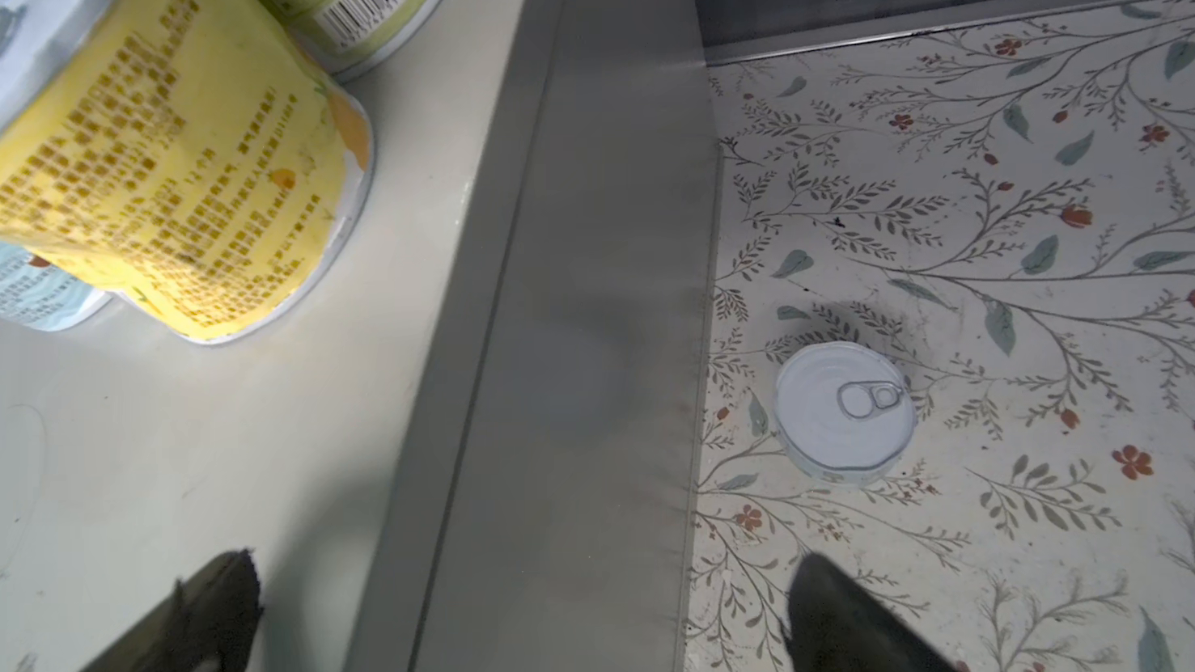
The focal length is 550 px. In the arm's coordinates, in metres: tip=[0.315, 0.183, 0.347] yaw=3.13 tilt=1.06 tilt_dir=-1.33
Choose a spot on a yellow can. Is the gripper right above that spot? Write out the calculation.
Yellow can: at (116, 122)
Going straight down, the gripper lands at: (727, 611)
Offset right in the picture: about -0.042 m
Offset up in the picture: about 0.062 m
Picture right, in the arm's axes = (cos(yaw), sin(yaw)) = (cos(3.13), sin(3.13)) = (-1.000, 0.012)
Picture up, in the arm's axes = (-sin(yaw), cos(yaw)) = (-0.012, -1.000)
Move = offset right * picture right + offset up * picture up = -0.042 * (-1.000, 0.012) + 0.062 * (-0.012, -1.000) = (0.041, -0.063) m
New position = tip + move = (0.315, 0.183) + (0.041, -0.063) = (0.356, 0.120) m
Distance to move = sqrt(0.041^2 + (-0.063)^2) = 0.075 m
Lined up (within 0.02 m)? 0.075 >= 0.02, so no
